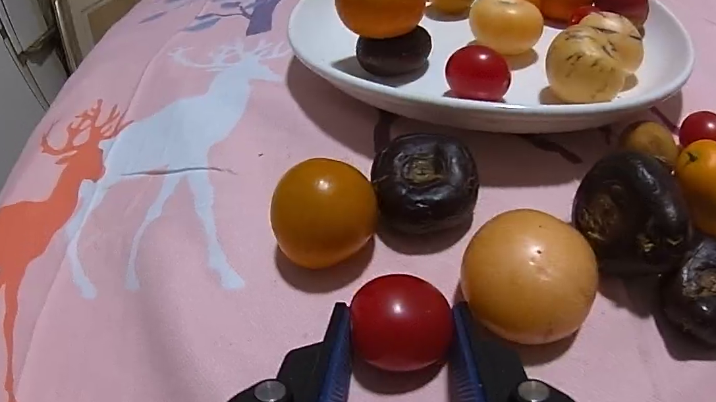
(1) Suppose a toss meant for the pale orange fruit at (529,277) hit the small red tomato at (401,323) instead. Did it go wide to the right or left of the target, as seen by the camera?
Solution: Left.
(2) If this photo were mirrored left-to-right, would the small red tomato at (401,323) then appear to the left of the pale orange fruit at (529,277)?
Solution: No.
